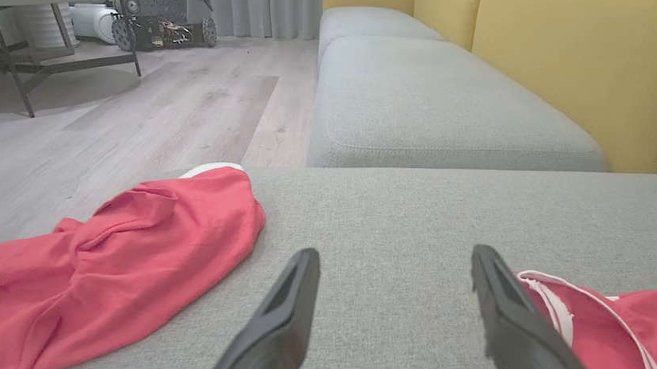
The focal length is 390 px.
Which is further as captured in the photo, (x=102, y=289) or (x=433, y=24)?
(x=433, y=24)

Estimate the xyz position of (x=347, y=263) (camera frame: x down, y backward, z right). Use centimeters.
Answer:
(6.6, -32.4, 1.6)

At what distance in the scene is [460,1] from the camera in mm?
1693

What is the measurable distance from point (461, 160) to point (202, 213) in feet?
1.534

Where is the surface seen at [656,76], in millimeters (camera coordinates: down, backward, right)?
(-196, -611, 574)

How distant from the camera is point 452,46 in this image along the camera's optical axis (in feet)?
4.691

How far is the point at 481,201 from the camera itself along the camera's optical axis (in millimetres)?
407

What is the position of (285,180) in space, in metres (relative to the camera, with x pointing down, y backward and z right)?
(-0.004, -0.485, -0.049)

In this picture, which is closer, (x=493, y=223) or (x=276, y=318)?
(x=276, y=318)

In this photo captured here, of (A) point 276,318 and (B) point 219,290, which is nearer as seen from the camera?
(A) point 276,318

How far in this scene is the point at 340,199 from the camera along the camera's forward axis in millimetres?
423

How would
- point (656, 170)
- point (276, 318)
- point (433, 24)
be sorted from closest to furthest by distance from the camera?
point (276, 318)
point (656, 170)
point (433, 24)

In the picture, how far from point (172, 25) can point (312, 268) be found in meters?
3.437

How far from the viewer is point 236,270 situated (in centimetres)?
32.7

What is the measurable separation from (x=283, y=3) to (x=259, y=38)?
365 millimetres

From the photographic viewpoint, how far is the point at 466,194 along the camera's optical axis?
16.68 inches

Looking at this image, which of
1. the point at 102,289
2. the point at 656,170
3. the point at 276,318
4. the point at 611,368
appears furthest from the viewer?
the point at 656,170

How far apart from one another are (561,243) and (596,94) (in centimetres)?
61.9

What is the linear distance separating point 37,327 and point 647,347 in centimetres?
38.8

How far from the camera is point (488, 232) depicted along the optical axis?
0.349 meters

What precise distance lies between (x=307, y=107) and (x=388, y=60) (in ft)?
2.912

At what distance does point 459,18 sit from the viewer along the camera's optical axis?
5.580ft

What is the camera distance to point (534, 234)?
34.3cm
